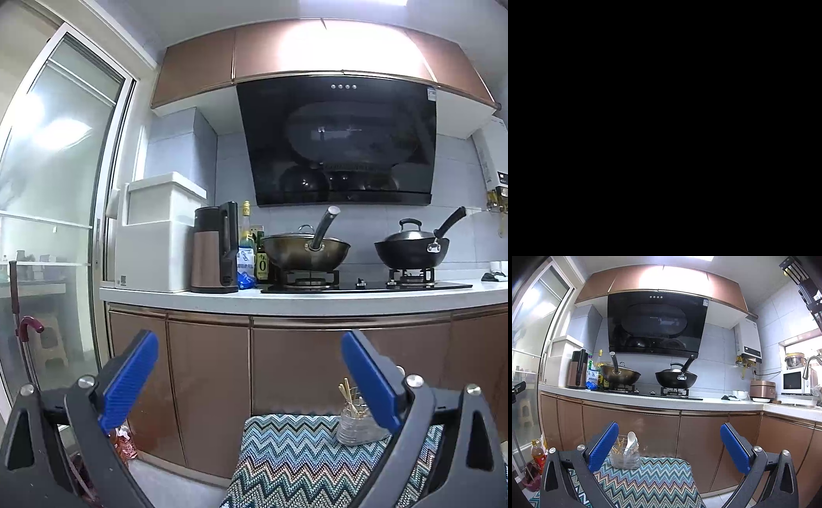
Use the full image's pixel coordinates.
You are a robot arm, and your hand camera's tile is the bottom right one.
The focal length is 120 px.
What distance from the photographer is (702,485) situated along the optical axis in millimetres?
610

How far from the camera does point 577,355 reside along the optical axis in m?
0.59

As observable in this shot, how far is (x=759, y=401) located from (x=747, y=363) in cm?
60.3

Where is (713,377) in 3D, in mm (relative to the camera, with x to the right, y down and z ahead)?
(456, -111, 1199)

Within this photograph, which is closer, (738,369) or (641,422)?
(641,422)

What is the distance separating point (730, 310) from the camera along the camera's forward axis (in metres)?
0.86

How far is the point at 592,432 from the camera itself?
0.56 meters

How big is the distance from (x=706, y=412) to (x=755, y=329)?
134.0 centimetres

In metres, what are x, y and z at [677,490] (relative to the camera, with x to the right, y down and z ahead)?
(0.030, 0.393, 0.335)

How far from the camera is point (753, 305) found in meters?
1.12

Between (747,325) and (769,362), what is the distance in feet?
1.75

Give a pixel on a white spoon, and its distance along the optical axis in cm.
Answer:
(630, 441), 45.8 cm

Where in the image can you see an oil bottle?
(538, 455)

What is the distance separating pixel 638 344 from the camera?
1043mm

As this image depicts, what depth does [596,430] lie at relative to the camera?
21.96 inches

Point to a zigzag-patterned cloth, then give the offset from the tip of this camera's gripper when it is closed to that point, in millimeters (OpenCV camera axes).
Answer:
[651,485], offset (-74, 352, 229)

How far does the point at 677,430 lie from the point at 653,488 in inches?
12.77

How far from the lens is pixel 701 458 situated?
1.996 ft

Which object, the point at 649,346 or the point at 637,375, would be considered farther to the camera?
the point at 649,346

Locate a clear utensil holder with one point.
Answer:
[625, 459]

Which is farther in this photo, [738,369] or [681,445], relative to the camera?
[738,369]
